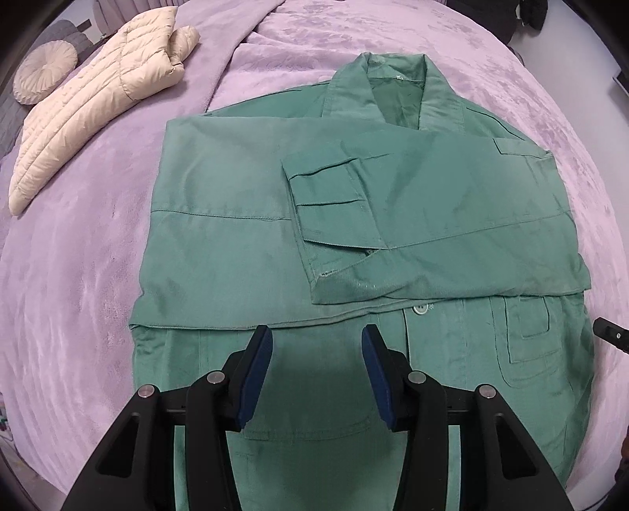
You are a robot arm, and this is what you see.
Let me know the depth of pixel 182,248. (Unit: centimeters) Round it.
18
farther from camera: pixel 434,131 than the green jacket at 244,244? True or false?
True
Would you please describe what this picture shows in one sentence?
A black two-fingered gripper is held over a green garment with its sleeves folded across it, lying on a soft lilac cover with a cream quilted item near the upper left.
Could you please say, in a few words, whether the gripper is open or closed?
The gripper is open.
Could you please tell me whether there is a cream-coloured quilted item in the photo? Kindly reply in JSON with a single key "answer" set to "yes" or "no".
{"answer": "yes"}
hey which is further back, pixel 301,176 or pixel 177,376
pixel 301,176
